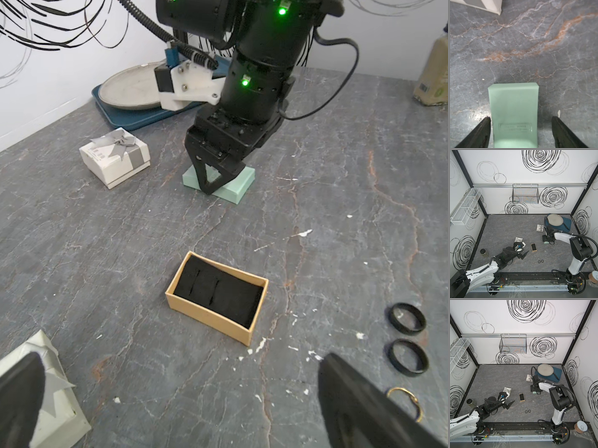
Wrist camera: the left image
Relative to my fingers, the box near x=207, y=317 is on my right.
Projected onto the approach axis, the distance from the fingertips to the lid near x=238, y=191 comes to 24.8 centimeters.
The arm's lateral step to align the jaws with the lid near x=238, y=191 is 6.7 centimeters right.
